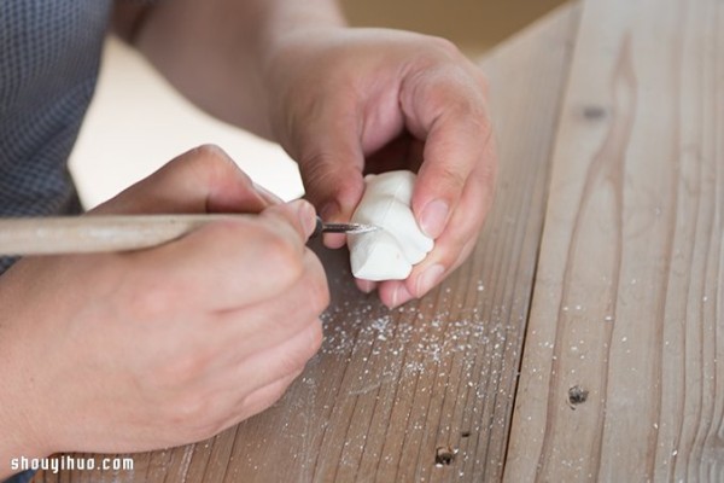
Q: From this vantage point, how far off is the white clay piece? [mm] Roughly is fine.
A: Around 630 mm.
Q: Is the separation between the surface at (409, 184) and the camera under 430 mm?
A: No.
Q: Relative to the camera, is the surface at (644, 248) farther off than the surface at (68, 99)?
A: No.
